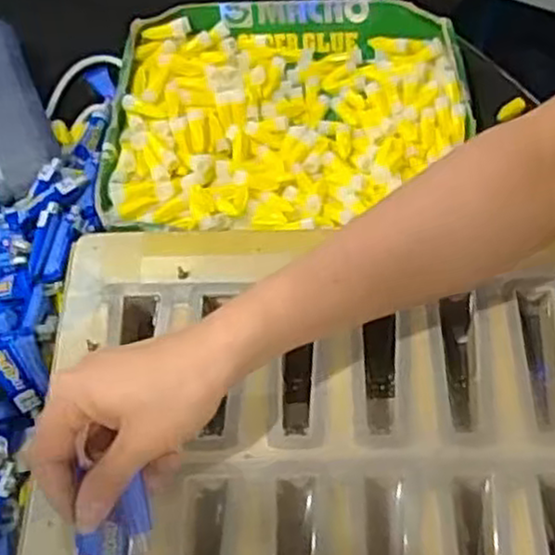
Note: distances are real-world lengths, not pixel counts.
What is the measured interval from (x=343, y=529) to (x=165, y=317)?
0.567ft

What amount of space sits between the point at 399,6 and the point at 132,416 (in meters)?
0.390

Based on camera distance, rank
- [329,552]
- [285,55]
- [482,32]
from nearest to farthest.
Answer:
[329,552] → [285,55] → [482,32]

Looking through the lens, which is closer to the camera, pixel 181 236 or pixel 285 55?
pixel 181 236

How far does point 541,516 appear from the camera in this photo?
375mm

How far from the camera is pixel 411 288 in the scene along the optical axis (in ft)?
1.253

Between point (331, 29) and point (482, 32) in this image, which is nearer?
point (331, 29)

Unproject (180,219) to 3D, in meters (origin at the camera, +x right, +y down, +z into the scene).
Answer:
(-0.063, -0.037, 0.507)

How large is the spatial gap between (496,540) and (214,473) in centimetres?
16.2

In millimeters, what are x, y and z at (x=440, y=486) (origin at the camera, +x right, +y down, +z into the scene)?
(92, 119, 389)

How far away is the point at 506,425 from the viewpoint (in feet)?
1.296

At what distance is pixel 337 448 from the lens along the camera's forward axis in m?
0.400

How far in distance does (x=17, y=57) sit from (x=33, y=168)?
0.115m

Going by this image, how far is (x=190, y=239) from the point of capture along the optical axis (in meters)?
0.487

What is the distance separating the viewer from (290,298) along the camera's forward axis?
1.186 feet

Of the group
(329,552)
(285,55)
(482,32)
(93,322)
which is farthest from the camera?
(482,32)

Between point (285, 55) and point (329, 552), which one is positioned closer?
point (329, 552)

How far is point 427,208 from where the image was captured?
37.5cm

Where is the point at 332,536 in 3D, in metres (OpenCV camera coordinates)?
(0.030, 0.142, 0.377)

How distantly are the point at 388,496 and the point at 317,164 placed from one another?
0.832ft

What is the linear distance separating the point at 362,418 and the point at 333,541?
0.073 meters

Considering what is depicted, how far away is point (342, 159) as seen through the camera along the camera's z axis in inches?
20.99

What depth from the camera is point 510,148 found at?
37.3cm
